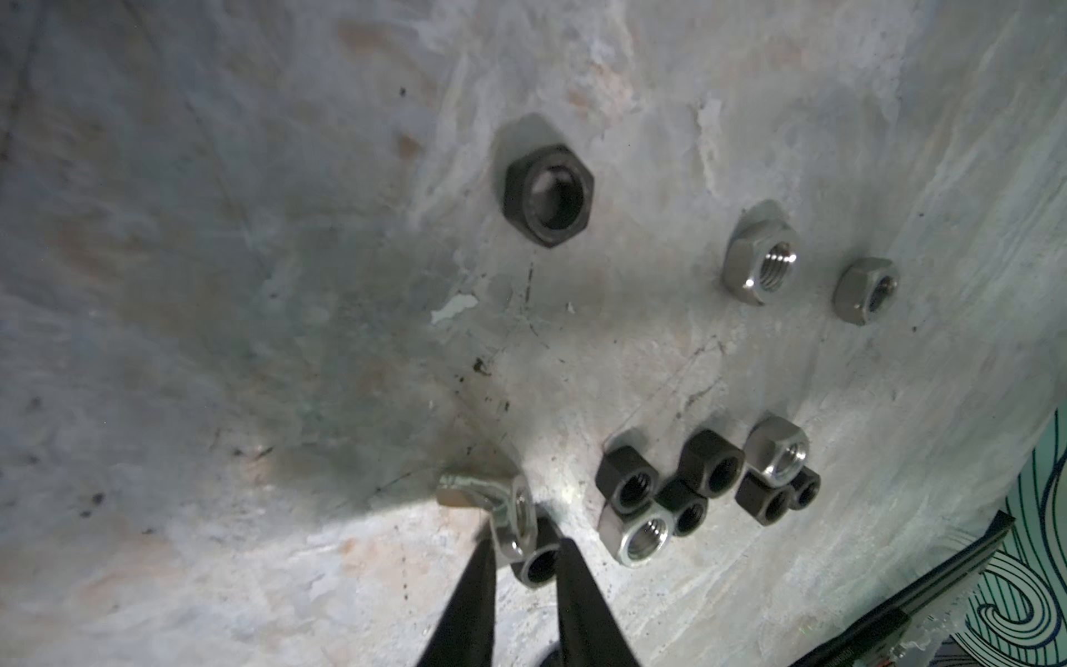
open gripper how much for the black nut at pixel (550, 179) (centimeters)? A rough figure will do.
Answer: Approx. 2 cm
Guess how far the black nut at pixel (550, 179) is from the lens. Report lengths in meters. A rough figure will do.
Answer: Approx. 0.09 m
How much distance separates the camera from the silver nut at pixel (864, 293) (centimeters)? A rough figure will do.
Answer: Approx. 14 cm
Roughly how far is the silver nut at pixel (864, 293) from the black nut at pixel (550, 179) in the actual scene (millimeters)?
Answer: Approx. 132 mm
